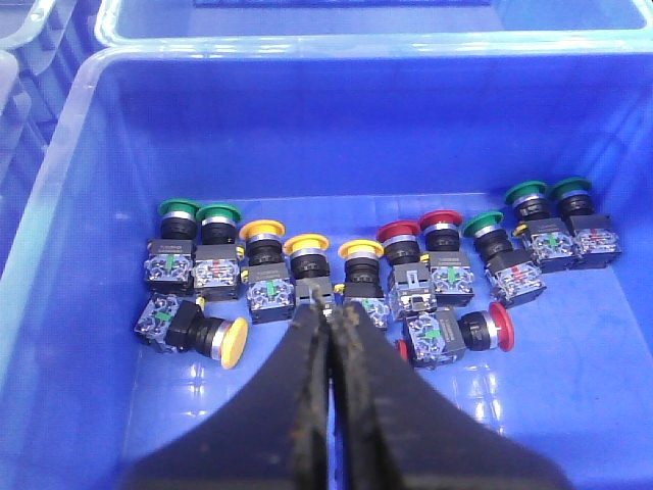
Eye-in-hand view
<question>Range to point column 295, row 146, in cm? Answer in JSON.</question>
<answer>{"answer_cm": 40.8}</answer>
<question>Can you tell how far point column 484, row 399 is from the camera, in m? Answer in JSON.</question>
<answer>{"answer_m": 0.375}</answer>
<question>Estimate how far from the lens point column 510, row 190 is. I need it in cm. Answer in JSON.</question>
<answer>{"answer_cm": 45.9}</answer>
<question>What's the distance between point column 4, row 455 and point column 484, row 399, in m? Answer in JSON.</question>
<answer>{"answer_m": 0.301}</answer>
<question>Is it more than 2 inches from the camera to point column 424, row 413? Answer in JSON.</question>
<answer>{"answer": true}</answer>
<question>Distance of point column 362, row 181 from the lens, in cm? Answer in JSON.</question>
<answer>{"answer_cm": 45.1}</answer>
